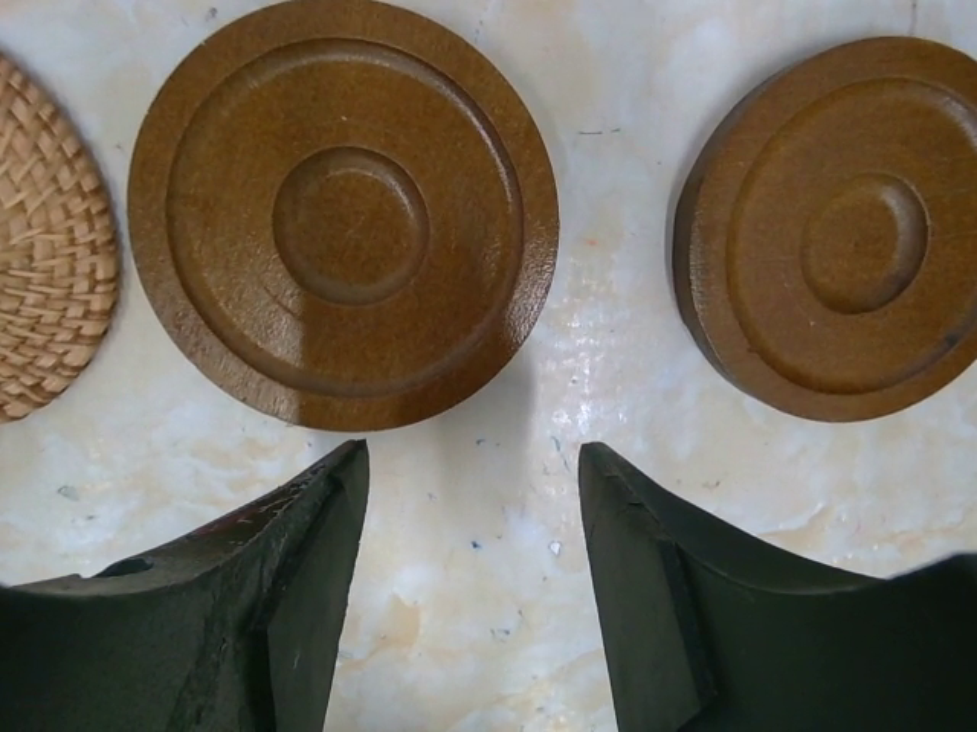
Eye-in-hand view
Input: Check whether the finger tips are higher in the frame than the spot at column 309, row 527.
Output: yes
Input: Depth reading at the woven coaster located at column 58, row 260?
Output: ~0.153 m
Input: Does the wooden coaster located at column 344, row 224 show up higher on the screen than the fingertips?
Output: yes
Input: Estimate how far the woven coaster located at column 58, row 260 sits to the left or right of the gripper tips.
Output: 0.107 m left
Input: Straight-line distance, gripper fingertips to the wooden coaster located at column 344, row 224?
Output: ~0.069 m
